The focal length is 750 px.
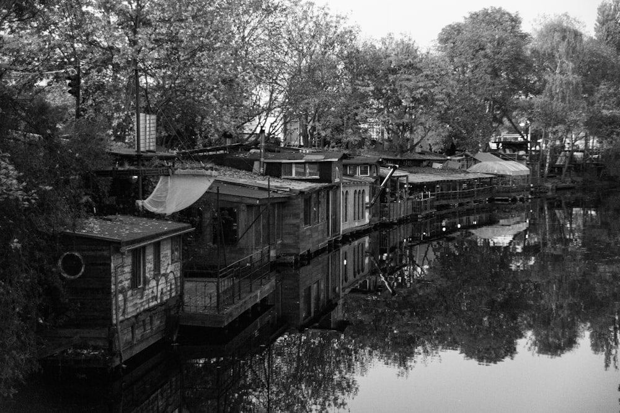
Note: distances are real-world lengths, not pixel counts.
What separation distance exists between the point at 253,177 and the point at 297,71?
762 inches

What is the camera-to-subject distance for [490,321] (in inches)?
960

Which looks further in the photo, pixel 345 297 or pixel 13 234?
pixel 345 297

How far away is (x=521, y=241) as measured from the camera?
4447 centimetres

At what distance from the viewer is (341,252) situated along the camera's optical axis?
3734cm

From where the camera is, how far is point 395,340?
2211 centimetres

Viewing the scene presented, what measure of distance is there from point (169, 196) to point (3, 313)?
25.9 ft

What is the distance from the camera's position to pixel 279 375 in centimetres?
1847

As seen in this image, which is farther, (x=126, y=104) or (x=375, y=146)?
(x=375, y=146)

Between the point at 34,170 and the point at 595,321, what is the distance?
18299 mm

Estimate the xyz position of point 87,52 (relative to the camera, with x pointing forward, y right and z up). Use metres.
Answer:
(29.55, -8.80, 6.09)

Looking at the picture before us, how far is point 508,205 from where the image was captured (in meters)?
72.3

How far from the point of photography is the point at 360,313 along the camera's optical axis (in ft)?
83.4

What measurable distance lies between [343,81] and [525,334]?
3872cm

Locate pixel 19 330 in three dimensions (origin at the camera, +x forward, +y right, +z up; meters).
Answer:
(14.70, -5.72, -2.44)

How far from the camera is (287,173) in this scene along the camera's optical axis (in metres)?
37.3

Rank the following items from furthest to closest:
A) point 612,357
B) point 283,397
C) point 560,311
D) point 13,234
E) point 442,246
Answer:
point 442,246 → point 560,311 → point 612,357 → point 283,397 → point 13,234

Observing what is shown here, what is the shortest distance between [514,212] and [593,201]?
13.7 metres

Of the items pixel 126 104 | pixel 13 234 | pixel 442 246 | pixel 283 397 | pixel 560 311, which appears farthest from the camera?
pixel 442 246

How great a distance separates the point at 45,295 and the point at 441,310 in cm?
1398

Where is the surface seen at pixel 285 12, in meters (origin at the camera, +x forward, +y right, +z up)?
(49.38, -1.62, 12.88)

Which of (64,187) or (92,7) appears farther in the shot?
(92,7)

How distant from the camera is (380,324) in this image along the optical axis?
2395 centimetres
